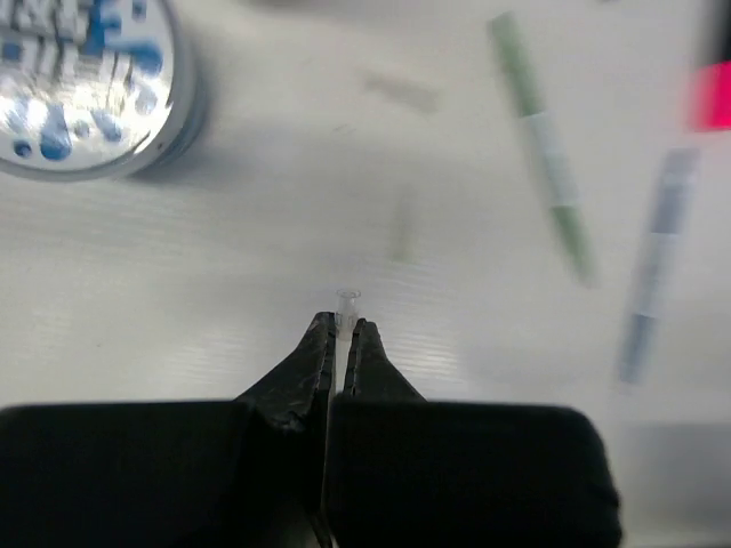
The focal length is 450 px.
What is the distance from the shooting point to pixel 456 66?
0.634 ft

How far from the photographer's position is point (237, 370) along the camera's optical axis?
205 millimetres

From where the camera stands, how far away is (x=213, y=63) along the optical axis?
0.171 metres

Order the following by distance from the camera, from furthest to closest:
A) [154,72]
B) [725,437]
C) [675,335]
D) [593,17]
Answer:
[725,437] > [675,335] > [593,17] > [154,72]

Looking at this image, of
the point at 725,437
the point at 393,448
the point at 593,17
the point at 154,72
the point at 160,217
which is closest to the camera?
the point at 393,448

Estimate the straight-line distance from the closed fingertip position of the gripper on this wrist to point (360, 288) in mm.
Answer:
61

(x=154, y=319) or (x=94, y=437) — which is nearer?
(x=94, y=437)

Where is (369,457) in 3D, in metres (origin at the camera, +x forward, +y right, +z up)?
(0.032, 0.000, -0.013)

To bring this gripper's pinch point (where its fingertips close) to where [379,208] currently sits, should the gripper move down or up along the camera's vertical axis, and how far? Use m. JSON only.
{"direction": "up", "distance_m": 0.048}

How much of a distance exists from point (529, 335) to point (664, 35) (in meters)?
0.159

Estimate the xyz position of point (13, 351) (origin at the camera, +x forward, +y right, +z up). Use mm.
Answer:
(180, -143, -30)

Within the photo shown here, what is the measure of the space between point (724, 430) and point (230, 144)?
35.6 centimetres

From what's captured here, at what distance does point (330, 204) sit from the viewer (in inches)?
7.70

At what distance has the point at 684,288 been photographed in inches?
10.13

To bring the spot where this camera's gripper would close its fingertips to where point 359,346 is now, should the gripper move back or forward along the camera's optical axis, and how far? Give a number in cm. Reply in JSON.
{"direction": "back", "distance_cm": 3.7}

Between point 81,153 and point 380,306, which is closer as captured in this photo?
point 81,153

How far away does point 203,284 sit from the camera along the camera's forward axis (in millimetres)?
192

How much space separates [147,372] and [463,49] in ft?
0.644

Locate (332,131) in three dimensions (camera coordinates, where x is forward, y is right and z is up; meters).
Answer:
(0.188, -0.014, 0.061)

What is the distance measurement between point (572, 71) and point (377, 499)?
22.9 centimetres

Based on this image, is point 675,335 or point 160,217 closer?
point 160,217

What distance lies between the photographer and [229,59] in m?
0.172

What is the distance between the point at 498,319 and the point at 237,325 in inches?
5.12

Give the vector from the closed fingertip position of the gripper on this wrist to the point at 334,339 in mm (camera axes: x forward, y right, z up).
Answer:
(-30, -2, 0)

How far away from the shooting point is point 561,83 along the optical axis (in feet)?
0.678

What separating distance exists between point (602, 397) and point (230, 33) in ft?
0.886

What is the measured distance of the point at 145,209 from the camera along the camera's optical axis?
0.178 meters
